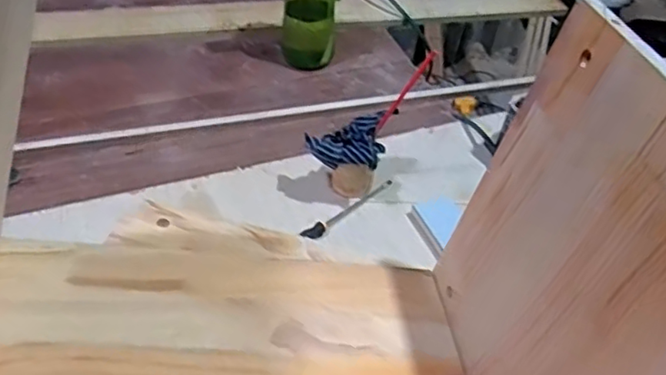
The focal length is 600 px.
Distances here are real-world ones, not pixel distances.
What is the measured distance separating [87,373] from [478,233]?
0.38 m

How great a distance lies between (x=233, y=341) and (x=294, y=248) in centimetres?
15.3

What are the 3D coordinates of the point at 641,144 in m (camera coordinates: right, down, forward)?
(0.210, -0.030, 0.410)

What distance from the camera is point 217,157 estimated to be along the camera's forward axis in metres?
0.97

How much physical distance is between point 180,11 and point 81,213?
0.51 m

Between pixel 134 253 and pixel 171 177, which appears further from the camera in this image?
pixel 171 177

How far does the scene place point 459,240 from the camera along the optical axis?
64.3 centimetres

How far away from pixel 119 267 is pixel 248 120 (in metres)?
0.45

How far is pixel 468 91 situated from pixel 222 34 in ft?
1.58

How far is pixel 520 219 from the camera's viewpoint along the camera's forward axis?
1.770 feet

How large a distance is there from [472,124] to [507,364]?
1.899ft

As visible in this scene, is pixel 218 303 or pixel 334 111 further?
pixel 334 111

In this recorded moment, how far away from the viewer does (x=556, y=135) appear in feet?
1.65

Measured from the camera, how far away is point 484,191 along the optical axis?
60.2cm

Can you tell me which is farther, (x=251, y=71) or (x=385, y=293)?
(x=251, y=71)

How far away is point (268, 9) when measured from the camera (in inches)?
47.18

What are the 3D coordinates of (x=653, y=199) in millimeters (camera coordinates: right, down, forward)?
(211, 8, 395)

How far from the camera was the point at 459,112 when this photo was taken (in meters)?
1.05

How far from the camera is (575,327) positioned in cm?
45.1

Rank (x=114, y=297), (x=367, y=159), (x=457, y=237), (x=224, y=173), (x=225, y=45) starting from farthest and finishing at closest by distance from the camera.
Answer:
(x=225, y=45)
(x=224, y=173)
(x=367, y=159)
(x=457, y=237)
(x=114, y=297)

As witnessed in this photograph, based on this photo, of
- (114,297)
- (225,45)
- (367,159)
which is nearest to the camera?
(114,297)

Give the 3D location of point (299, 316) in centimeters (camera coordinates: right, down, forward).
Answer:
(-3.4, 13.0, 60.3)

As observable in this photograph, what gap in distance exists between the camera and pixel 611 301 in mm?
421
